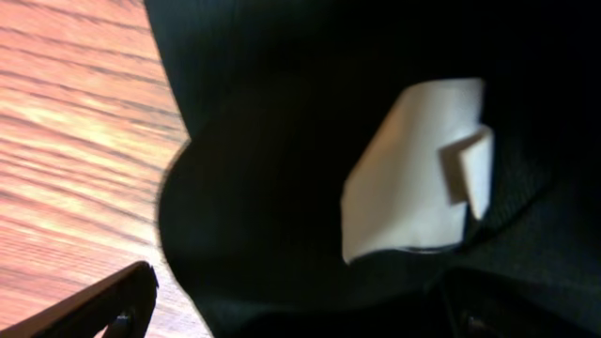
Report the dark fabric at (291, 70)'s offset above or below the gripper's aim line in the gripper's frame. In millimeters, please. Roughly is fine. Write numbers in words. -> fifty-nine millimetres up
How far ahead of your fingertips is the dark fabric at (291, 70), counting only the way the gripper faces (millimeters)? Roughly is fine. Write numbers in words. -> thirty-two millimetres
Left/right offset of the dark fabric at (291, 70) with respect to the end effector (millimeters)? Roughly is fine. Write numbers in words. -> two millimetres left
